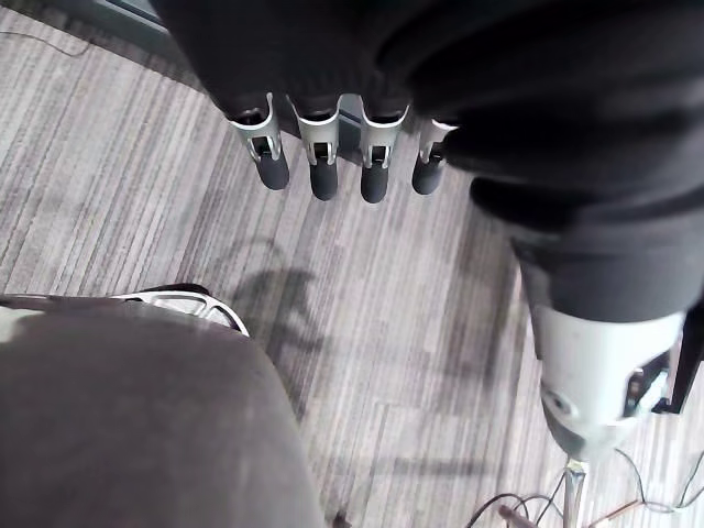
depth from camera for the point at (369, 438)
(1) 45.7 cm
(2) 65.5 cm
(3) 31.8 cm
2

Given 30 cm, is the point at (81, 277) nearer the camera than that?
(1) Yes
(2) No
2

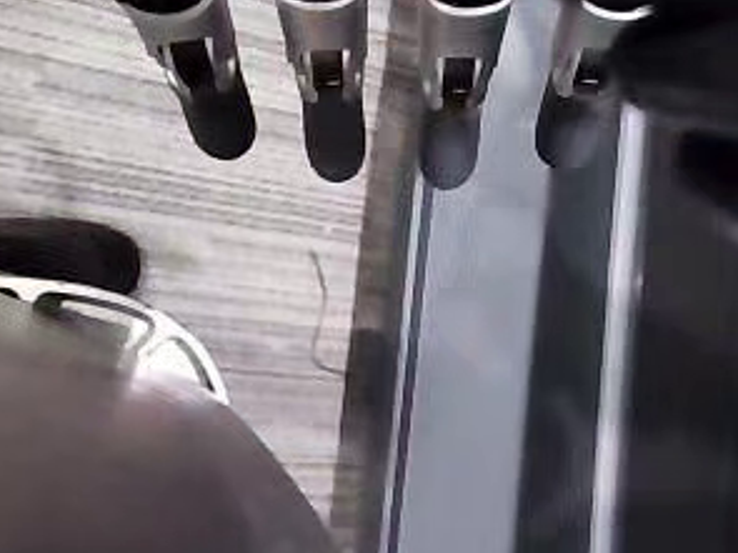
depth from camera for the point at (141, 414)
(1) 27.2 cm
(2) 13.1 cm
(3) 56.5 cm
2

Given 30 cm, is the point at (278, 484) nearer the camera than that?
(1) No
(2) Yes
2

